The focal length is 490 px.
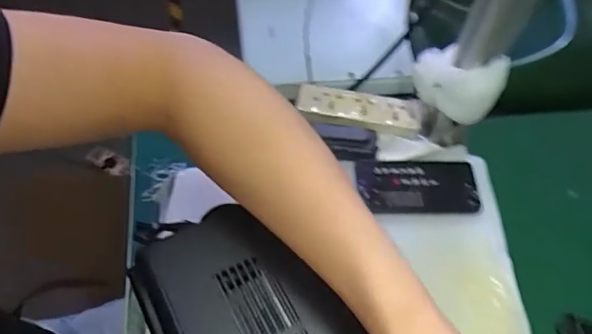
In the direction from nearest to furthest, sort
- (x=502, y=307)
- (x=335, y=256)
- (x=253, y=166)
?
(x=335, y=256) → (x=253, y=166) → (x=502, y=307)

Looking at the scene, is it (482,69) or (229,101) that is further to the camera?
(482,69)

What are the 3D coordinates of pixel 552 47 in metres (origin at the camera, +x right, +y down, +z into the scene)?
(0.410, -0.190, 0.785)

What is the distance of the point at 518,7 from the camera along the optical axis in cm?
50.1

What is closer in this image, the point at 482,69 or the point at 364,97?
the point at 482,69

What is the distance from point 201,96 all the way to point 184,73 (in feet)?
0.06

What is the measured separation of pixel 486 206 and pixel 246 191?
0.40 metres

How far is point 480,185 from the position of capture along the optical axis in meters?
0.65

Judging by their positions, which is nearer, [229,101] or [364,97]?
[229,101]

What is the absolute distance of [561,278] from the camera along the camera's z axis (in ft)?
2.17

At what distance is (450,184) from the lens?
2.097 feet

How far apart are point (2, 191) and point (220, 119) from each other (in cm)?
61.2

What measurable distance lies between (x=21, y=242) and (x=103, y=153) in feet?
2.78

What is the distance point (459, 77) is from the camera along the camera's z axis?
1.889 ft

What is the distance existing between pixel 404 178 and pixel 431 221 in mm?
65

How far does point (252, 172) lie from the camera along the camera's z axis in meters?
0.33

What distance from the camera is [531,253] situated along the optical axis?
670mm

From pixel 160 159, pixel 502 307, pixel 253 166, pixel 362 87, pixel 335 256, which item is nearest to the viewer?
pixel 335 256

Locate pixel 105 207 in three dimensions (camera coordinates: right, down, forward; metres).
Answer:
(-0.313, 0.067, 0.808)

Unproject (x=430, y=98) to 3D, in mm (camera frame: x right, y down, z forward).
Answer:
(168, -85, 614)

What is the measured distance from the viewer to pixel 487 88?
0.58m

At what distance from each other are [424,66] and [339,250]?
15.01 inches

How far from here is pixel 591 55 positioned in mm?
813
